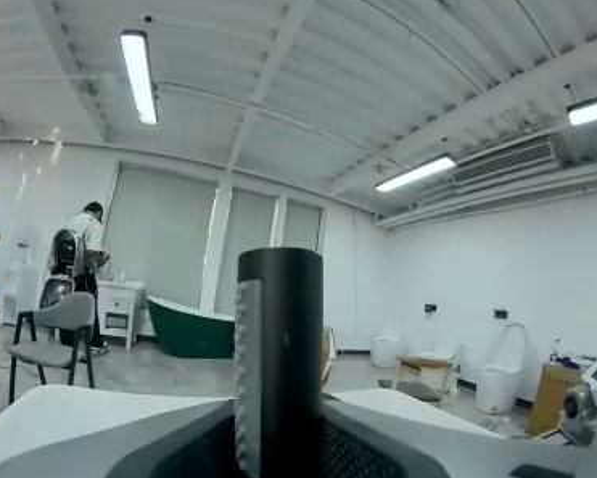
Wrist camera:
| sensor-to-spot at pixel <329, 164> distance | 3.63 meters |
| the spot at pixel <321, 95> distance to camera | 2.35 meters |
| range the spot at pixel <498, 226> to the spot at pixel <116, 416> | 4.22 meters |
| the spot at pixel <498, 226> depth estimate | 2.97 meters |
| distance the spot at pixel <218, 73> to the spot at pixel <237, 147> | 1.05 meters |
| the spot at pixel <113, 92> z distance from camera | 2.17 meters |
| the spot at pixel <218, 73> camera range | 2.09 meters |
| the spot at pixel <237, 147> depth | 3.05 meters |
